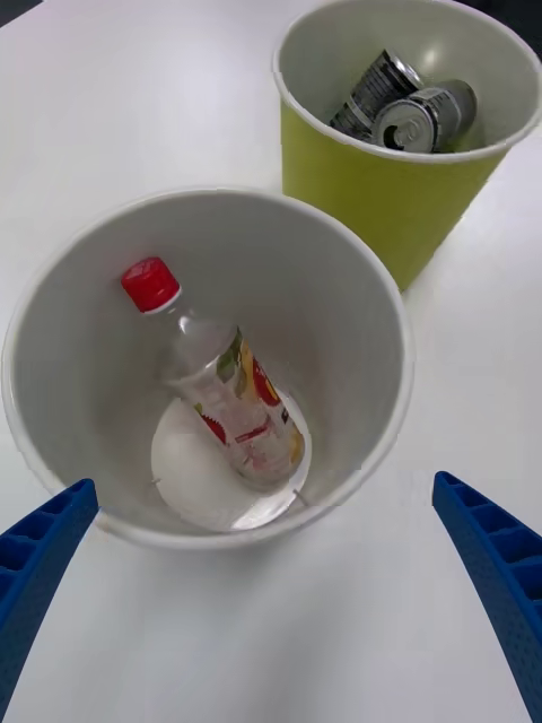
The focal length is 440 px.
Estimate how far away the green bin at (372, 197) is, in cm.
34.8
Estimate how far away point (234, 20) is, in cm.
72.5
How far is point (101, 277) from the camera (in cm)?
27.4
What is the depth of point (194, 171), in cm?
58.1
